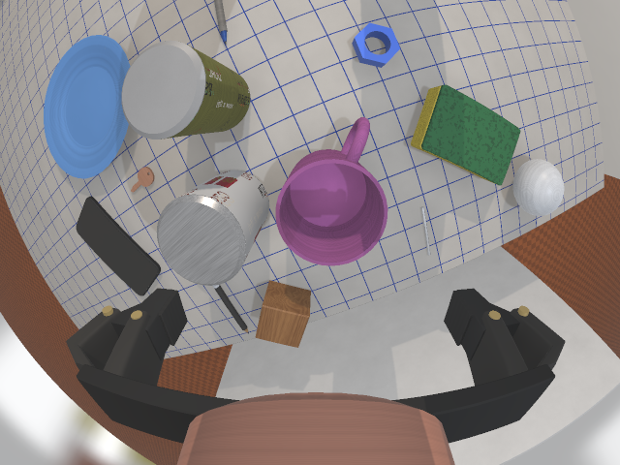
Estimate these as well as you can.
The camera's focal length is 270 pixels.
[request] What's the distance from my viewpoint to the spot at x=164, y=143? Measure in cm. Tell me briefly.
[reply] The camera is separated from the spot at x=164, y=143 by 26.3 centimetres.
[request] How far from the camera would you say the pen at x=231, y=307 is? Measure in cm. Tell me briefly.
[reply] Looking through the camera, the pen at x=231, y=307 is about 33.3 centimetres away.
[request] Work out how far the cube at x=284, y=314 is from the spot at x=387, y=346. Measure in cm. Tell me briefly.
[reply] Going straight from the cube at x=284, y=314 to the spot at x=387, y=346 covers 49.3 centimetres.
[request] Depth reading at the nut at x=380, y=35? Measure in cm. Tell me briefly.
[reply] The range from the camera to the nut at x=380, y=35 is 20.7 centimetres.
